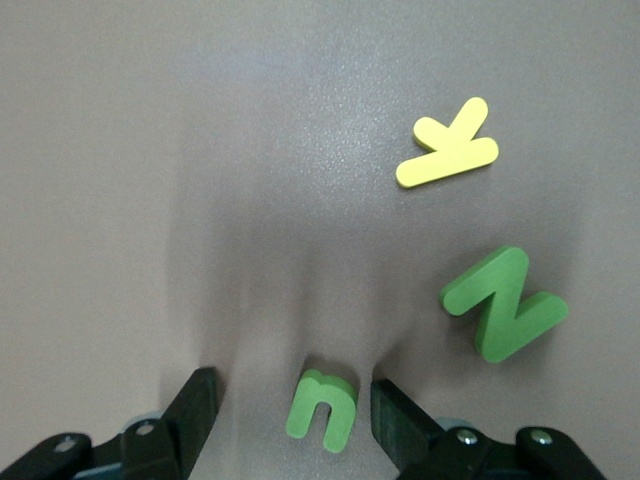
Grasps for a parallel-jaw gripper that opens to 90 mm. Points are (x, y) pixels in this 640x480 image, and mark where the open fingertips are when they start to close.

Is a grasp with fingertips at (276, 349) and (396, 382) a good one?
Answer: No

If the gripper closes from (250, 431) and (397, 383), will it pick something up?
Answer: Yes

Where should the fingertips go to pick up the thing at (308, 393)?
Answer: [[266, 389], [383, 427]]

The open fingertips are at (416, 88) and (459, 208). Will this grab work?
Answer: Yes

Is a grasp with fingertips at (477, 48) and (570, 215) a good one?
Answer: No

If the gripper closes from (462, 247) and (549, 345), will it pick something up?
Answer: Yes

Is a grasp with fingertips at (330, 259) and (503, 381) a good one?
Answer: No

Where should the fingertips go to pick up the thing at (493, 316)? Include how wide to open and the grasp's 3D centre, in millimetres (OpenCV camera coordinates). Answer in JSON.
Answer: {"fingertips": [[434, 347], [565, 253]], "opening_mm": 54, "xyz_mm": [61, 21, 133]}

